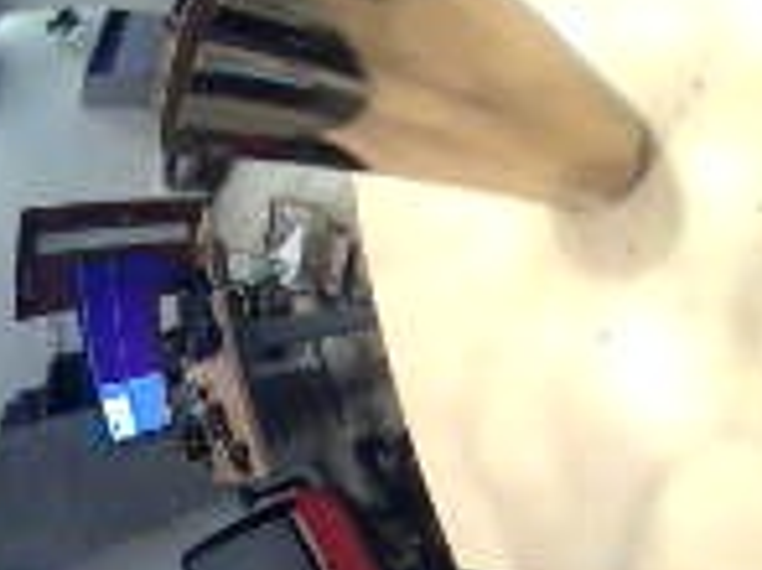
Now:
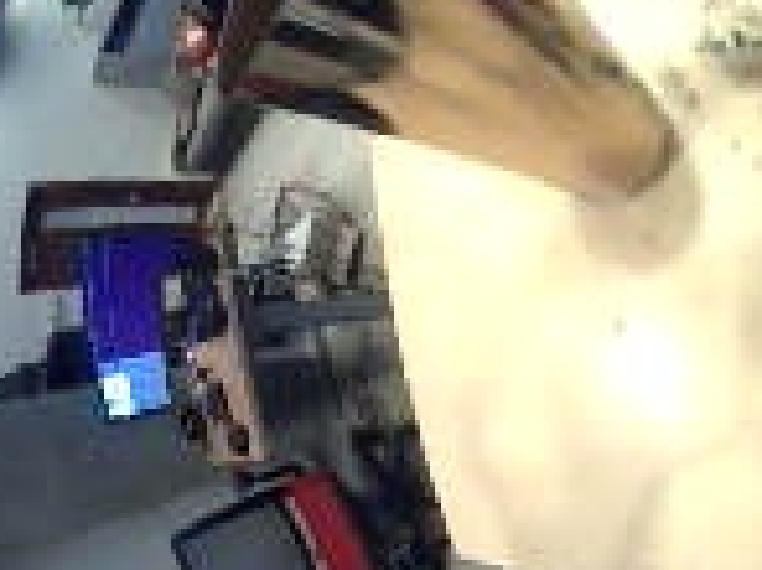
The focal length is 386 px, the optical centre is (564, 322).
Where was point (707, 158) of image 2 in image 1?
[688, 160]
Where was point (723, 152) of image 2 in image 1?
[704, 154]
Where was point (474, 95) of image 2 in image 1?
[435, 121]
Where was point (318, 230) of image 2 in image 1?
[312, 242]
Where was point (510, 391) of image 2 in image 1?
[503, 402]
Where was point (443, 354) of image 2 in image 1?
[435, 368]
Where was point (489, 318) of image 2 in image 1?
[479, 330]
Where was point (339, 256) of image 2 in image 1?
[333, 267]
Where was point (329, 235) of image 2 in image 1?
[322, 246]
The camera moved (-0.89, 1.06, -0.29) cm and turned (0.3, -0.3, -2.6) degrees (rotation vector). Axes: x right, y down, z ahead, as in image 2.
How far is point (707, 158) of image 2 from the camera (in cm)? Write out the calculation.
Same point in image 1: (688, 160)
Lens distortion: too large to triangulate
Estimated depth ≈ 28.1 cm
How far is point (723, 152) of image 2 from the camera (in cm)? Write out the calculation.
Same point in image 1: (704, 154)
Lens distortion: too large to triangulate
Estimated depth ≈ 27.4 cm
